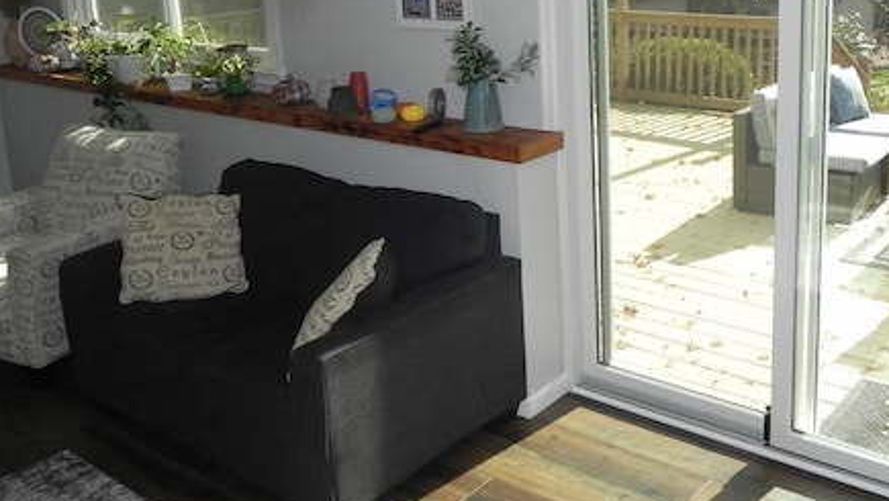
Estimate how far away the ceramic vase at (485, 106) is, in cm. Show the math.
Edges: (483, 79), (483, 133)
Physical size ≈ 19.1 cm
Size in the image = 133 - 79 = 54 px
Focal length ≈ 990 px
Depth = focal length · physical size / size in the image = 990 · 19.1 / 54 = 350.2 cm
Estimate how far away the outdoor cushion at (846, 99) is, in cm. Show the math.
Edges: (836, 64), (837, 126)
Physical size ≈ 18.7 cm
Size in the image = √((837 - 836)² + (126 - 64)²) = 62 px
Depth = focal length · physical size / size in the image = 990 · 18.7 / 62 = 298.6 cm
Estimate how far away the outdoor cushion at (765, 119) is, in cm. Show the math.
Edges: (764, 86), (762, 162)
Physical size ≈ 24.5 cm
Size in the image = √((764 - 762)² + (162 - 86)²) = 76 px
Depth = focal length · physical size / size in the image = 990 · 24.5 / 76 = 319.1 cm
